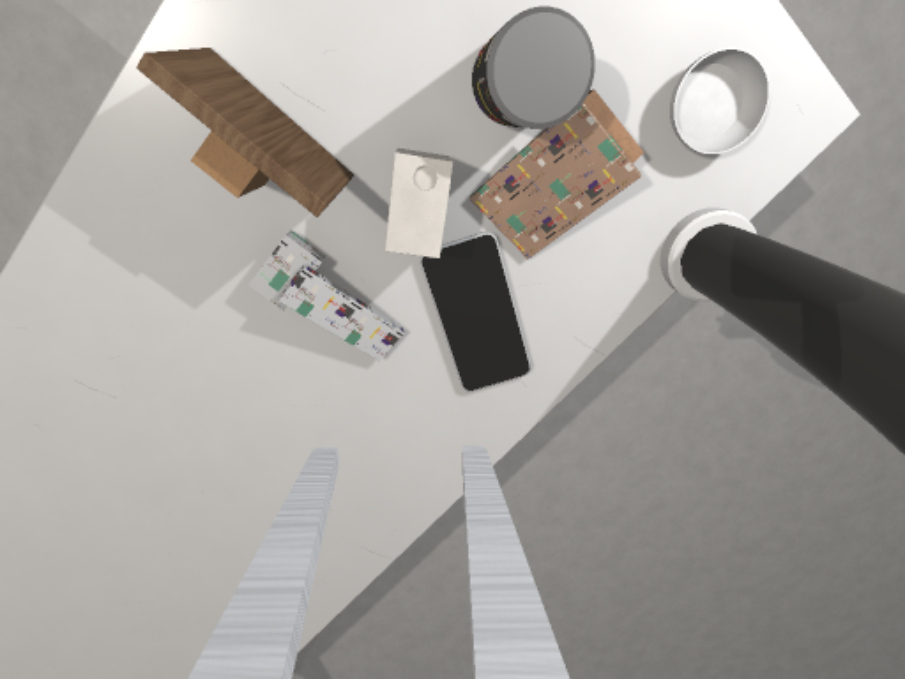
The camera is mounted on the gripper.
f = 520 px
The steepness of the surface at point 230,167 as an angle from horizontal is 0°.
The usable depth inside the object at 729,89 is 2.3 centimeters.
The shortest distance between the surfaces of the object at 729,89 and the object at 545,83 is 9.7 centimeters.
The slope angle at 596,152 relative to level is 22°.
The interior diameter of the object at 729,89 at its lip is 8.0 centimeters.
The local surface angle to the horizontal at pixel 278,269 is 0°.
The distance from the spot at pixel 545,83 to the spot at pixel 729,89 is 21.7 centimeters.
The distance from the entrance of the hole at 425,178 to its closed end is 0.4 centimeters.
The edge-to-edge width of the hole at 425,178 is 1.9 centimeters.
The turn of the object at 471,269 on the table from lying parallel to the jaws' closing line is 73°.
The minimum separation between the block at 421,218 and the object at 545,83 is 4.7 centimeters.
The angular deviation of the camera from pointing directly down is 23°.
